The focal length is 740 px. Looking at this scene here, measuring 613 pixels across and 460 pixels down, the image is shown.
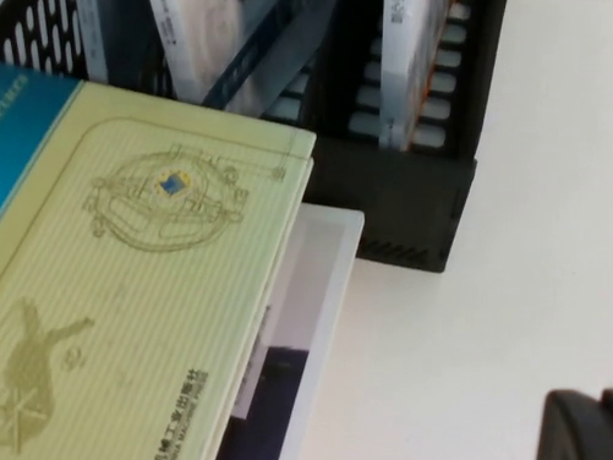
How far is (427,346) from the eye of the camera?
0.391 metres

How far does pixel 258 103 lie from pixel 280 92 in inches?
1.02

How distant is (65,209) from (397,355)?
0.602 ft

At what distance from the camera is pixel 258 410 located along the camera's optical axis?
0.322m

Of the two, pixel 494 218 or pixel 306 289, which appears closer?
pixel 306 289

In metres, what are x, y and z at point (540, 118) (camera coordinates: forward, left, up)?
(0.484, -0.151, 0.072)

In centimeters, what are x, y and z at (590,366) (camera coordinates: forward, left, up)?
(38.6, -14.7, -7.1)

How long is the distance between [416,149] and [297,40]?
0.111m

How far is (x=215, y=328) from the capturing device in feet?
0.910

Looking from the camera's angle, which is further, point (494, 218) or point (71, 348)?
point (494, 218)

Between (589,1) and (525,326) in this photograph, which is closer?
(525,326)

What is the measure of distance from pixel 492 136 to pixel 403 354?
16.6 centimetres

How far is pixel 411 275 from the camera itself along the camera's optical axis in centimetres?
41.6

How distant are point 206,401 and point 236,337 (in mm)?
27

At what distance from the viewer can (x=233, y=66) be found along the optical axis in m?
0.419

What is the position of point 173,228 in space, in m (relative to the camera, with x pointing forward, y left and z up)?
(0.302, 0.054, 0.001)

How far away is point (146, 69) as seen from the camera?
1.272 ft

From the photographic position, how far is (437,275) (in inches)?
16.37

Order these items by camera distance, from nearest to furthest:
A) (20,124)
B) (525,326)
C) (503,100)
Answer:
(20,124) < (525,326) < (503,100)

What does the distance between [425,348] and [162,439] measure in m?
0.177

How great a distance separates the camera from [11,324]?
276 millimetres

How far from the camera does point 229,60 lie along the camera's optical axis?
41.5cm

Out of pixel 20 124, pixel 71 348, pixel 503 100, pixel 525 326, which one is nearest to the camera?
pixel 71 348
